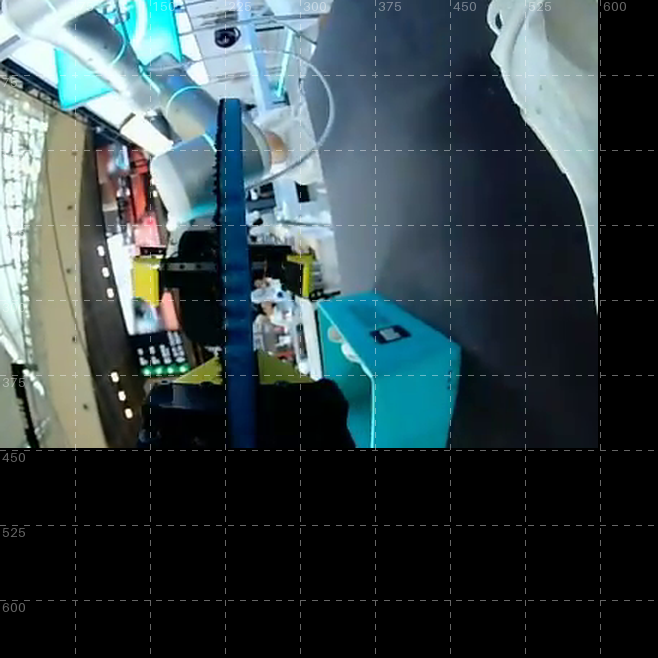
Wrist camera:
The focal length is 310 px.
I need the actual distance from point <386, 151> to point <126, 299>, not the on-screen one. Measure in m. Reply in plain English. They're about 6.90 m apart.
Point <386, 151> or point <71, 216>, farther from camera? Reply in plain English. point <71, 216>
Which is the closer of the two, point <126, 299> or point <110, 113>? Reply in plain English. Pretty sure it's point <110, 113>.
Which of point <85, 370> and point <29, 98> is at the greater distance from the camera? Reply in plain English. Point <85, 370> is the farther one.
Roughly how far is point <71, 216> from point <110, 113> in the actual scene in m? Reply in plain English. The distance is about 2.13 m.
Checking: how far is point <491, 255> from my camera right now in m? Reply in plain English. It's about 0.30 m away.
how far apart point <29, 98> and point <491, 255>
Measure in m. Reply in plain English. Roughly 6.22 m in a straight line.
